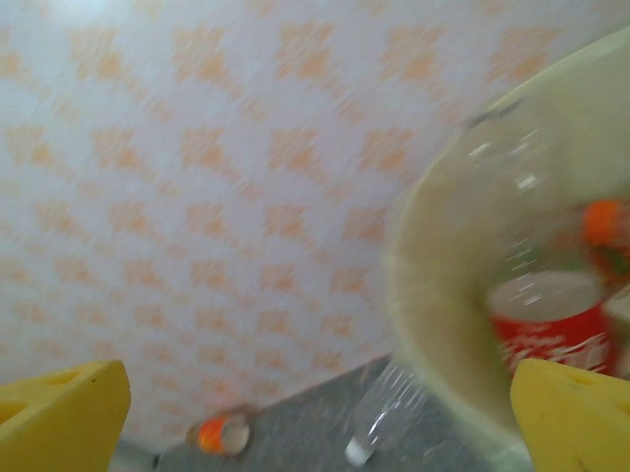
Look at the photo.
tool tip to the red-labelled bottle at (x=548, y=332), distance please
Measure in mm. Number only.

175

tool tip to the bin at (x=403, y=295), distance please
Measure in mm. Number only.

150

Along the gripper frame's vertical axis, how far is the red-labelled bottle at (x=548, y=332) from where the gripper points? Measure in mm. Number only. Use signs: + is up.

-70

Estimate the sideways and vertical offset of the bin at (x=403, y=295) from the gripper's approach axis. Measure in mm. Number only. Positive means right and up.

[51, -65]

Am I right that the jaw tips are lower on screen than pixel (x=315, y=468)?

no

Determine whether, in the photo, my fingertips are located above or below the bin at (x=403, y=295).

below

